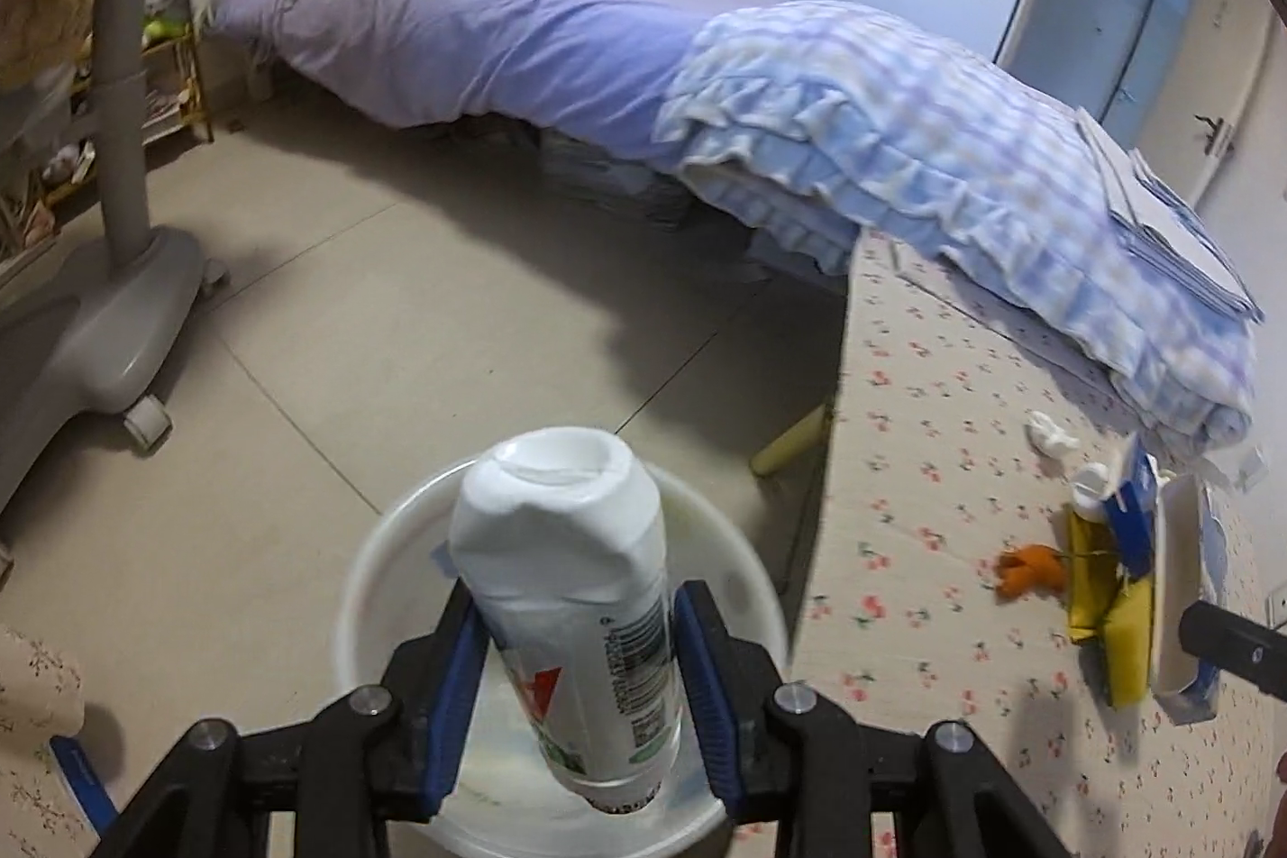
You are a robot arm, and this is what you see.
In this image, the depth of the white bottle @ (555, 543) is roughly 9.1 cm.
The true width of the white bottle @ (555, 543) is 3.5 cm.
